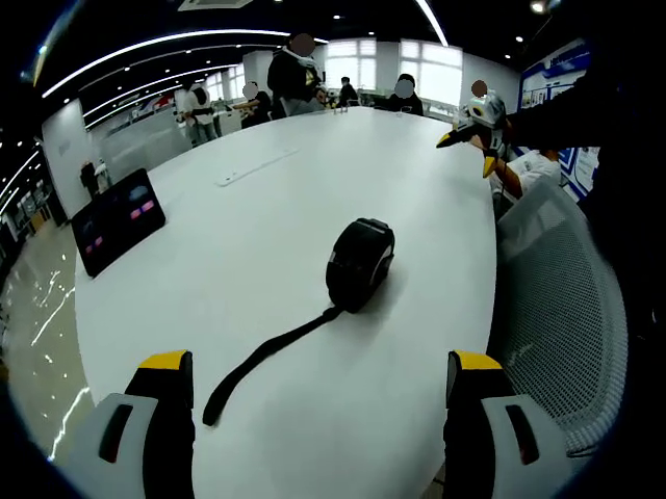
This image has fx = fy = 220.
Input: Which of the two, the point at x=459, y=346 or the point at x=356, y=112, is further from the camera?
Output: the point at x=356, y=112
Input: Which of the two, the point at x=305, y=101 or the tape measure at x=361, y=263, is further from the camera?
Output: the point at x=305, y=101
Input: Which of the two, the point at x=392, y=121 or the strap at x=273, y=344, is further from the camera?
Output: the point at x=392, y=121
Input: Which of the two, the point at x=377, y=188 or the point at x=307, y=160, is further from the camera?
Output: the point at x=307, y=160
